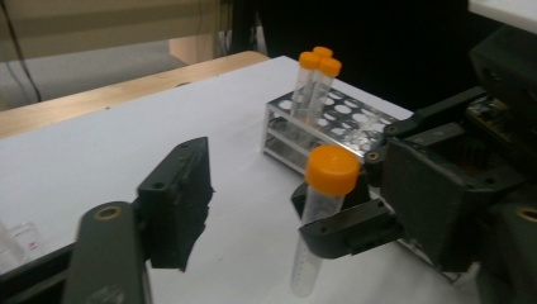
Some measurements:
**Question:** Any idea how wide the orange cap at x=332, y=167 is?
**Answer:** 2.3 cm

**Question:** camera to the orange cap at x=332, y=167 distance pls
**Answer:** 11.7 cm

